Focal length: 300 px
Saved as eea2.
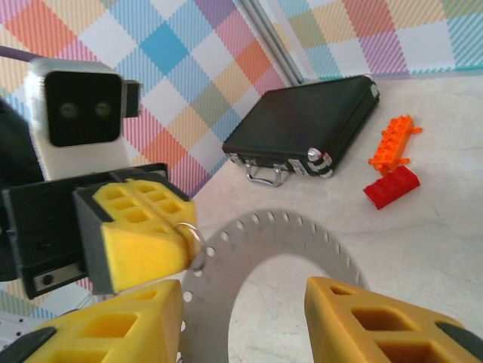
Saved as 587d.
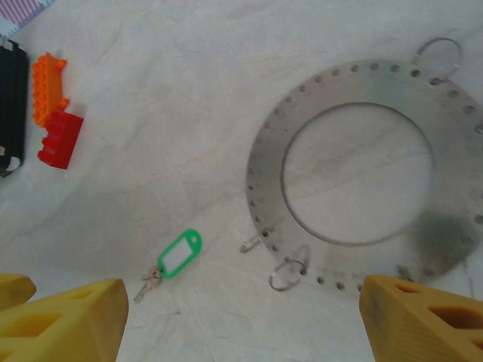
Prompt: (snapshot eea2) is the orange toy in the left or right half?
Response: Right

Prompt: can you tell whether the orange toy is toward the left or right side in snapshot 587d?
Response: Left

